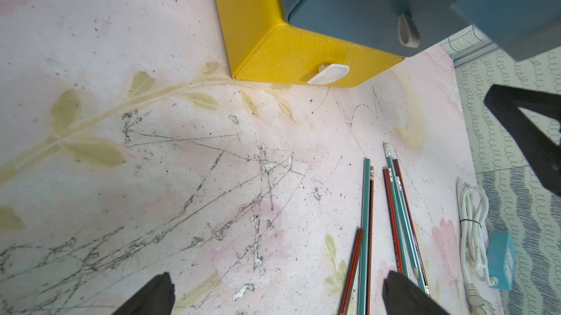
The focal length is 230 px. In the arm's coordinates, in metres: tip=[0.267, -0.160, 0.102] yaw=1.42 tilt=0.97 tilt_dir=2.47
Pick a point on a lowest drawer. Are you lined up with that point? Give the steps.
Lowest drawer: pixel (275, 51)
Spot straight below the gripper: (209, 269)
Gap right in the picture ≈ 0.016 m
Gap up in the picture ≈ 0.145 m
Picture right, in the arm's axes = (cos(yaw), sin(yaw)) = (cos(1.42), sin(1.42)) = (0.150, 0.989)
Picture up, in the arm's axes = (-sin(yaw), cos(yaw)) = (-0.989, 0.150)
Move = gap right · picture right + gap up · picture up = 0.016 · (0.150, 0.989) + 0.145 · (-0.989, 0.150) = (-0.141, 0.038) m
Target = tip + move = (0.267, -0.160) + (-0.141, 0.038) = (0.126, -0.122) m
Length of the move = √((-0.141)² + 0.038²) = 0.146 m
Lined up (within 0.02 m)? 0.146 ≥ 0.02, so no
